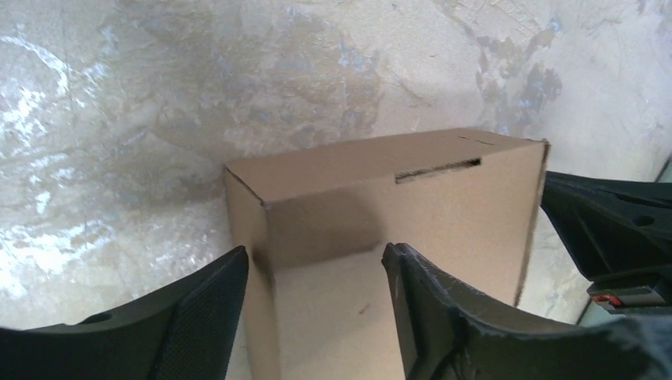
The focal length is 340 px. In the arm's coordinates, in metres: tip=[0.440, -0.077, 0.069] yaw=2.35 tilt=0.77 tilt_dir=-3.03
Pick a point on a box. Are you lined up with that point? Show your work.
Box: pixel (435, 190)
Spot straight below the gripper: (322, 248)
Error right in the picture ≈ 0.060 m
Error up in the picture ≈ 0.021 m
Picture right, in the arm's axes = (cos(yaw), sin(yaw)) = (cos(2.35), sin(2.35)) = (-0.703, 0.711)
Picture up, in the arm's axes = (-sin(yaw), cos(yaw)) = (-0.711, -0.703)
Move = error right × picture right + error up × picture up = 0.060 × (-0.703, 0.711) + 0.021 × (-0.711, -0.703) = (-0.057, 0.028) m
Target = tip + move = (0.440, -0.077) + (-0.057, 0.028) = (0.383, -0.049) m
Distance to move = √((-0.057)² + 0.028²) = 0.064 m
Lined up (within 0.02 m)? 0.064 ≥ 0.02, so no
